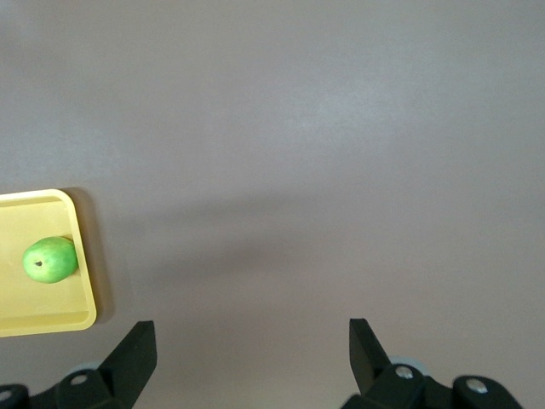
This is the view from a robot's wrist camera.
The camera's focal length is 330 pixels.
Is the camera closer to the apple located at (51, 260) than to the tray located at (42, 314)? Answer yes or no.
Yes
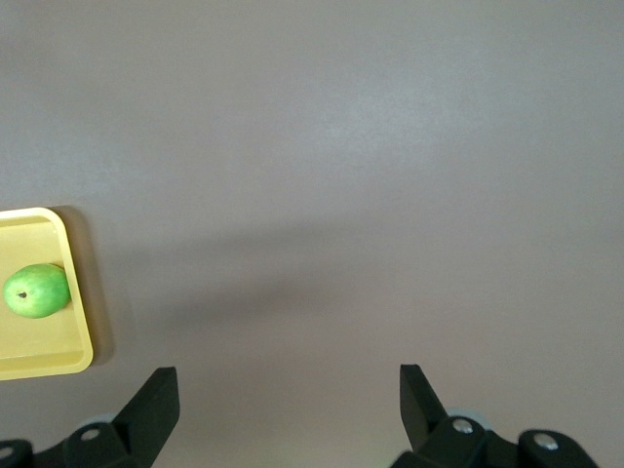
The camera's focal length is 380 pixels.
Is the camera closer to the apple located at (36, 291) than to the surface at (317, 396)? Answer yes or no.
Yes
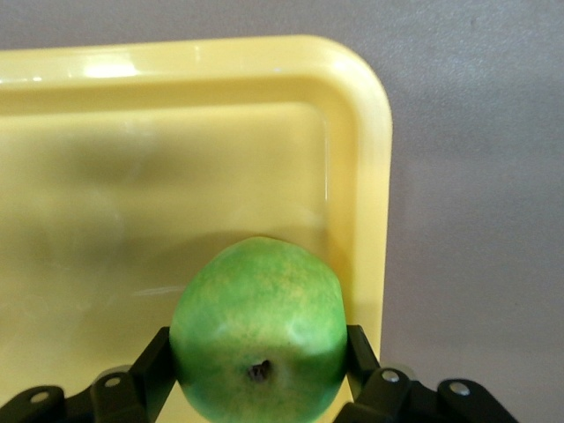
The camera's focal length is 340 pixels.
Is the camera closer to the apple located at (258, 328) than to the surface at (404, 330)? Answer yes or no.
Yes
